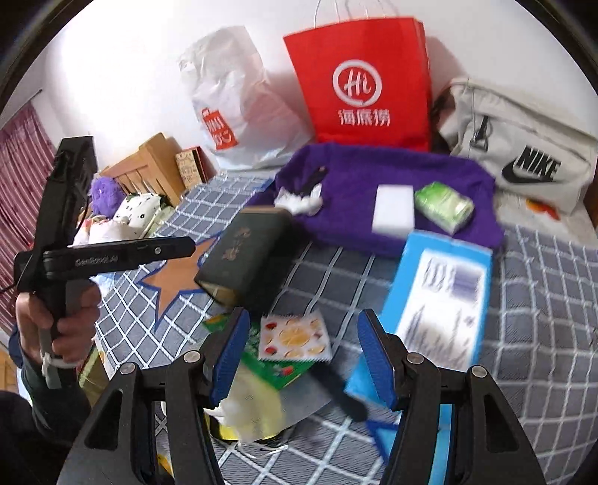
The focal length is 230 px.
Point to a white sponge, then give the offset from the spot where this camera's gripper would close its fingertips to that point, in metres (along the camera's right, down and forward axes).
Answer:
(394,209), offset (0.110, -0.091, 0.133)

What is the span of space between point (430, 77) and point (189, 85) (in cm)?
47.4

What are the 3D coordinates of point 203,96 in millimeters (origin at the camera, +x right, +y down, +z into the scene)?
(-193, -306, 337)

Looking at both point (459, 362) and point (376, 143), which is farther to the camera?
point (376, 143)

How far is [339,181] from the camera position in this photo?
378 millimetres

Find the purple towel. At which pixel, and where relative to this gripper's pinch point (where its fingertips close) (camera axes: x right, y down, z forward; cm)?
(374, 179), offset (11.7, -16.1, 23.0)

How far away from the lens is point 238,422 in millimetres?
147

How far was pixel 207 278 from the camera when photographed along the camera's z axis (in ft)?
0.757

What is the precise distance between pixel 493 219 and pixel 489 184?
73 millimetres

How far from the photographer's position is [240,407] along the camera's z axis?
0.508ft

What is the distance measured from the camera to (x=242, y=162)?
47.3cm

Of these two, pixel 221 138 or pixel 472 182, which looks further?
pixel 221 138

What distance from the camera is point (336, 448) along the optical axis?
14.5 centimetres

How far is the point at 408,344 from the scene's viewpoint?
143 millimetres

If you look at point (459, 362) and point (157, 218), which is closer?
point (459, 362)

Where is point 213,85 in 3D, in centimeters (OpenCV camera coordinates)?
(-16.7, -31.2, 31.9)

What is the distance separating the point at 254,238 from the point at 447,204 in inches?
9.56

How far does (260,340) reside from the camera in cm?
20.3

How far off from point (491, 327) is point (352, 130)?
0.382 metres
